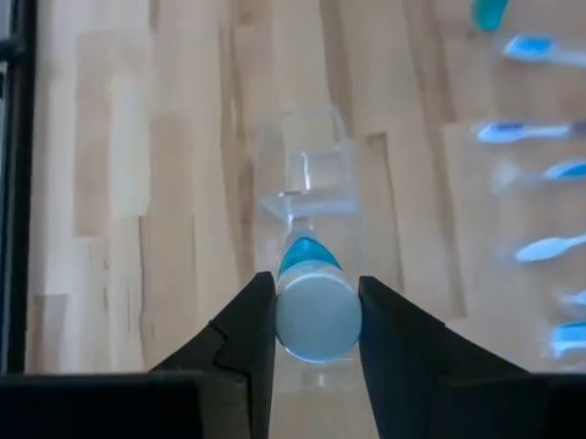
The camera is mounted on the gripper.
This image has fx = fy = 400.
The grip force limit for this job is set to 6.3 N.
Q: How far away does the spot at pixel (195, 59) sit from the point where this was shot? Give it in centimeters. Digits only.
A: 46.0
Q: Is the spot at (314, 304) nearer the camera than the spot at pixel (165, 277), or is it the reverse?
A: spot at (314, 304)
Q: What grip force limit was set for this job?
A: 6.3 N
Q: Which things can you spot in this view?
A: Black gripper, white-and-blue object with a round end, clear container, several blue and white items
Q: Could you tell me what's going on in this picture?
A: A black gripper holds a white-and-blue object with a round end above a clear container, with several blue and white items off to the right.
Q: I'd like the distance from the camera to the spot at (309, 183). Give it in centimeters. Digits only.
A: 38.8
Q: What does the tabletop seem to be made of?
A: Wood
